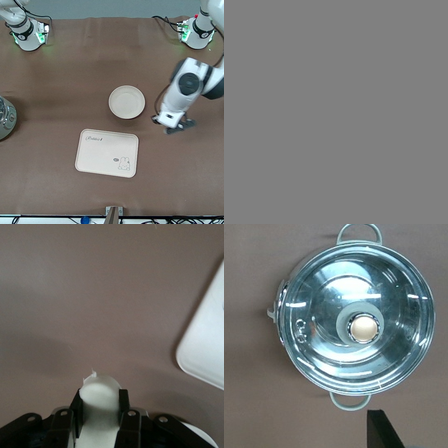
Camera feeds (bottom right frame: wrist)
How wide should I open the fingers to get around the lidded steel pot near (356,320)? approximately 23.6 cm
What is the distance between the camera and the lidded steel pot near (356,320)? approximately 44.1 cm
